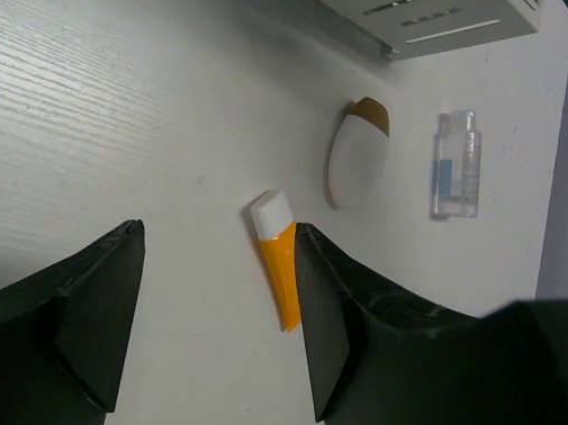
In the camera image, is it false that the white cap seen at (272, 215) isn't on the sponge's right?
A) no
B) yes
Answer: A)
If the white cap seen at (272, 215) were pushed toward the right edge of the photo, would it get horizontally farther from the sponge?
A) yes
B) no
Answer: B)
